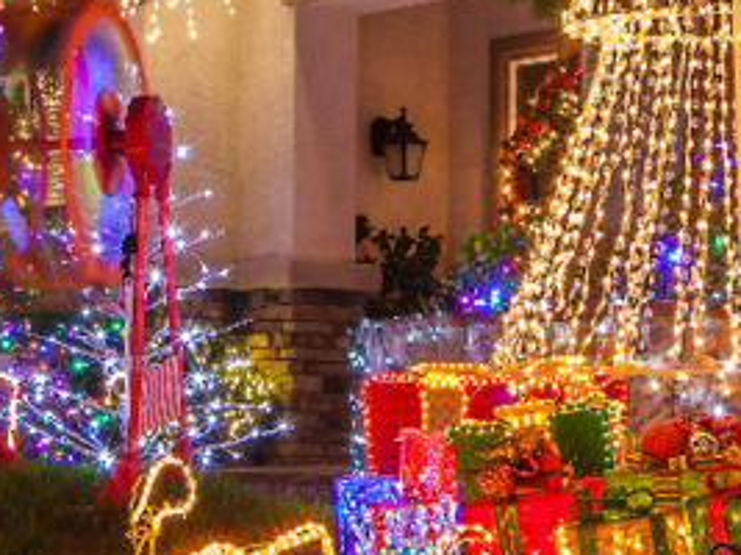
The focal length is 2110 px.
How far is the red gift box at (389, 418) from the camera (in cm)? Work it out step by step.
Edges: (390, 372), (390, 475)
Actual span ≈ 38.3 cm
Span in the image = 475 - 372 = 103 px
Depth = focal length × actual span / span in the image = 2110 × 38.3 / 103 = 784.6 cm
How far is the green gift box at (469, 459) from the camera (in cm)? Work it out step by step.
Edges: (474, 422), (474, 502)
Actual span ≈ 24.7 cm
Span in the image = 502 - 422 = 80 px
Depth = focal length × actual span / span in the image = 2110 × 24.7 / 80 = 651.5 cm
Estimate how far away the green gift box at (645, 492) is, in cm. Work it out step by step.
Edges: (600, 493), (681, 490)
Actual span ≈ 23.9 cm
Span in the image = √((681 - 600)² + (493 - 490)²) = 81 px
Depth = focal length × actual span / span in the image = 2110 × 23.9 / 81 = 622.6 cm
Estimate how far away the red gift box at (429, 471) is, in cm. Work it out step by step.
Edges: (427, 430), (427, 505)
Actual span ≈ 25.3 cm
Span in the image = 505 - 430 = 75 px
Depth = focal length × actual span / span in the image = 2110 × 25.3 / 75 = 711.8 cm
